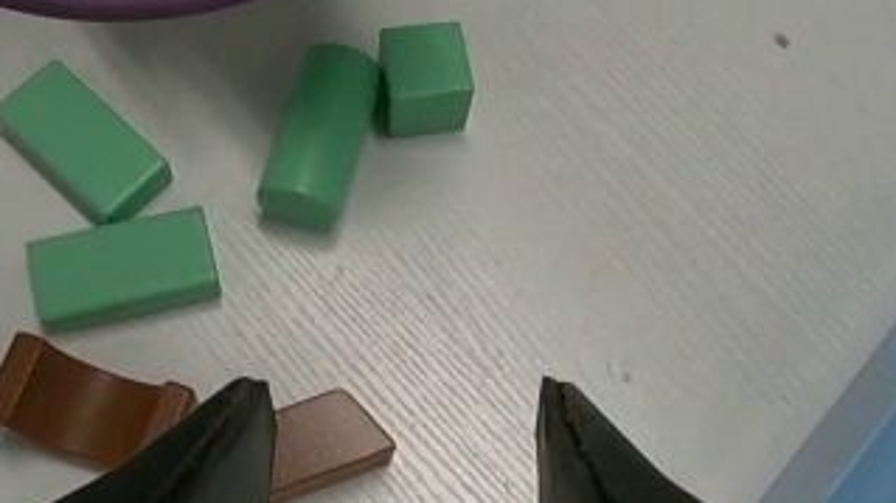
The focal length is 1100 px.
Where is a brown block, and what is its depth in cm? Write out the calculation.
Position in the image: (71, 408)
Edge pixels: (71, 455), (100, 370)
Span in the image = sqrt((100 - 71)**2 + (455 - 370)**2) = 90 px
Real span ~ 2.8 cm
Distance from the camera = focal length * real span / span in the image = 1100 * 2.8 / 90 = 34.2 cm
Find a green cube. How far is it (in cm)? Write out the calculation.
Position in the image: (428, 74)
Edge pixels: (424, 27), (430, 133)
Span in the image = sqrt((430 - 424)**2 + (133 - 27)**2) = 106 px
Real span ~ 3.8 cm
Distance from the camera = focal length * real span / span in the image = 1100 * 3.8 / 106 = 39.4 cm
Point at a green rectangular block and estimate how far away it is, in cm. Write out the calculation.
Position in the image: (71, 136)
Edge pixels: (22, 85), (143, 206)
Span in the image = sqrt((143 - 22)**2 + (206 - 85)**2) = 171 px
Real span ~ 6.1 cm
Distance from the camera = focal length * real span / span in the image = 1100 * 6.1 / 171 = 39.2 cm
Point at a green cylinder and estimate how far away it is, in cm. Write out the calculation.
Position in the image: (327, 116)
Edge pixels: (292, 223), (351, 47)
Span in the image = sqrt((351 - 292)**2 + (223 - 47)**2) = 186 px
Real span ~ 6.6 cm
Distance from the camera = focal length * real span / span in the image = 1100 * 6.6 / 186 = 39.0 cm
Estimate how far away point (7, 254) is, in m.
0.381
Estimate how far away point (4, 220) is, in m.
0.385
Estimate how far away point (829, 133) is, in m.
0.432
